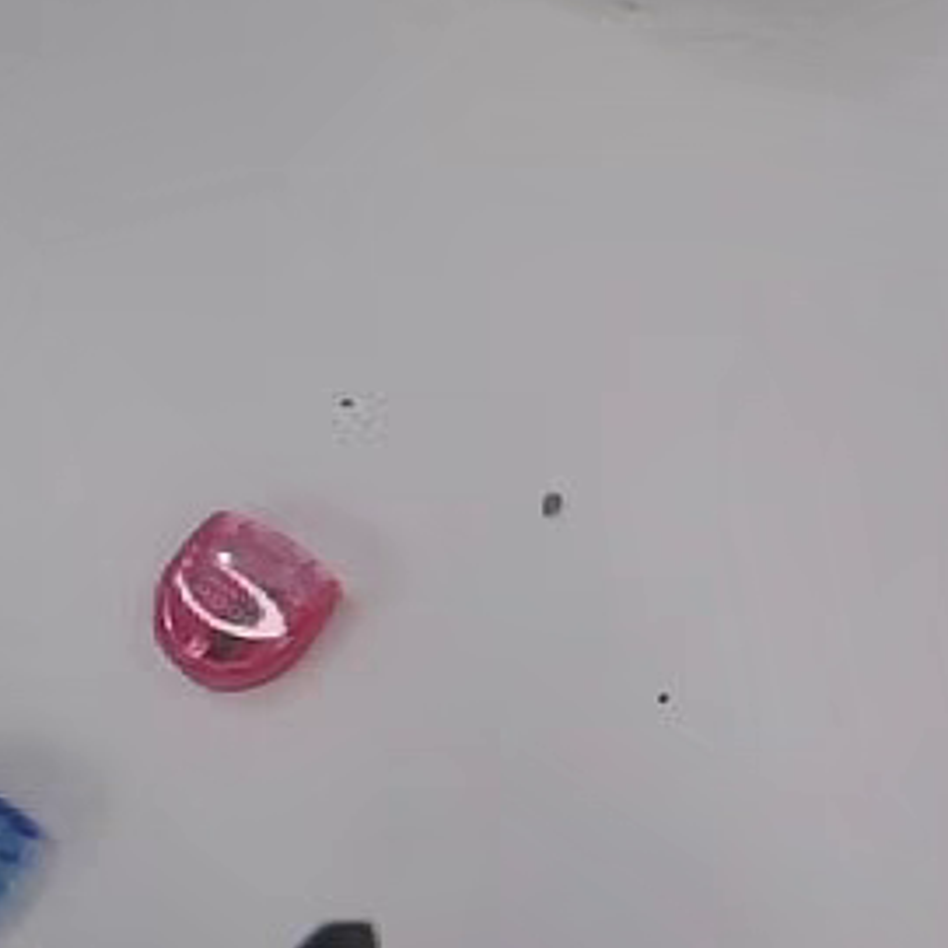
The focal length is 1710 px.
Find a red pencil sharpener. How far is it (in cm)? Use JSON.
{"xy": [246, 599], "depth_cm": 41.2}
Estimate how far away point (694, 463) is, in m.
0.453
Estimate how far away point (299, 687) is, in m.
0.427
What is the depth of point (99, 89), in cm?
45.3
